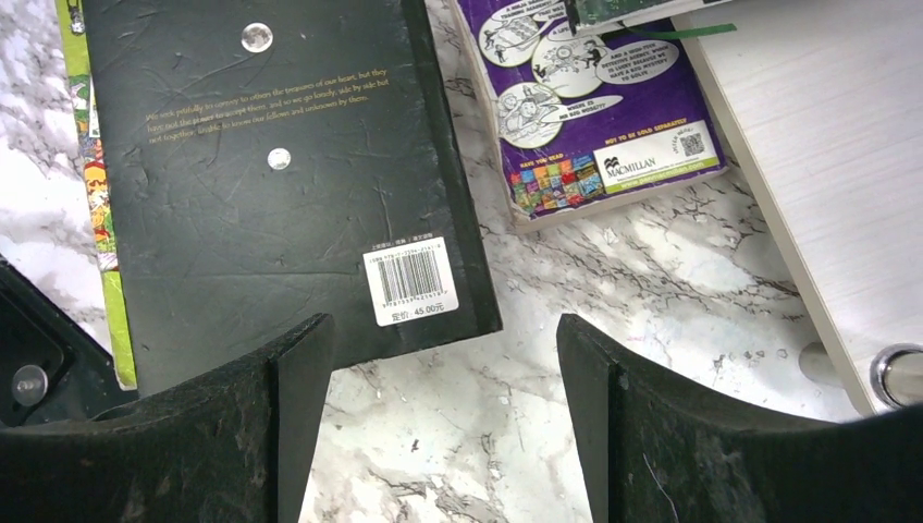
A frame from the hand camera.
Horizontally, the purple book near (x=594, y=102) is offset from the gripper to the right.
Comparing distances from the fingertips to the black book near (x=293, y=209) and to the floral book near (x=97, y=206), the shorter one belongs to the black book.
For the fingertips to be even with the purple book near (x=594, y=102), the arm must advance one hundred seventy-six millimetres.
